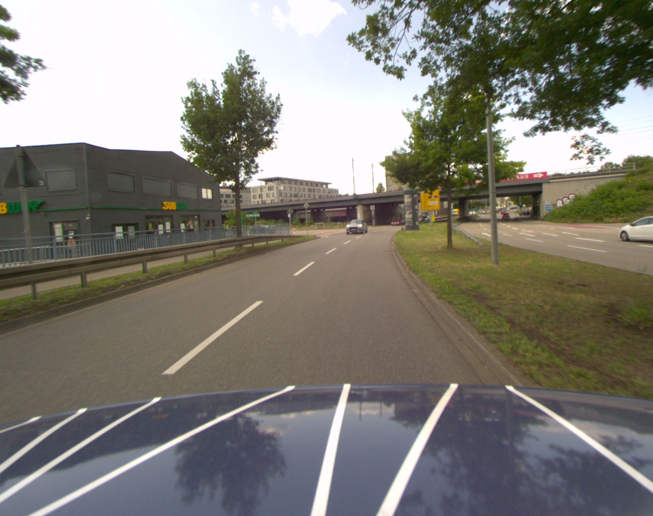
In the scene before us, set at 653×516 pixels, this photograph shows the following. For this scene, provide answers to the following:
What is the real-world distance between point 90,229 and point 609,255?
90.0 feet

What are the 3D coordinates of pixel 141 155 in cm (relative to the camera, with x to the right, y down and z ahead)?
(-1390, -780, 2436)

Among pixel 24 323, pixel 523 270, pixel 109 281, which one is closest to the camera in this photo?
pixel 24 323

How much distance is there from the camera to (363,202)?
233ft

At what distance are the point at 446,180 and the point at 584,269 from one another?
22.7 feet

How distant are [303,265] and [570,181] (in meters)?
51.3

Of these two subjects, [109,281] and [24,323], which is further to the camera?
[109,281]

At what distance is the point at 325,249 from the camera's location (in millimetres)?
18238

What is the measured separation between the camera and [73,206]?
20.2 metres

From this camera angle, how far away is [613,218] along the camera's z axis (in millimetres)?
34924

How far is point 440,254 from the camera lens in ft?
45.0

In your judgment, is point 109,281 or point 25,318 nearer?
point 25,318

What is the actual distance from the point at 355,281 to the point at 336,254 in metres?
7.21

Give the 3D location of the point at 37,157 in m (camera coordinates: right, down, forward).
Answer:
(-17.42, -6.18, 19.94)

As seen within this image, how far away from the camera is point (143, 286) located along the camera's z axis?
8.32 m

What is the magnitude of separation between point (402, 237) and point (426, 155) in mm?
12398

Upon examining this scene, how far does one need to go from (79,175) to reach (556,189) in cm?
5731

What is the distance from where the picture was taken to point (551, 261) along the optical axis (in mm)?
10429

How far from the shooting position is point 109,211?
21.6 meters

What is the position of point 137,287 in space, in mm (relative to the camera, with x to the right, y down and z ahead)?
(-4563, 682, 8189)

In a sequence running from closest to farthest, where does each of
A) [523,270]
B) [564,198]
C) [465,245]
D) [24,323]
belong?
[24,323]
[523,270]
[465,245]
[564,198]

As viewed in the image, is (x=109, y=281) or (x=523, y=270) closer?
(x=523, y=270)

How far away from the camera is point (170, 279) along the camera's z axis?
932 centimetres
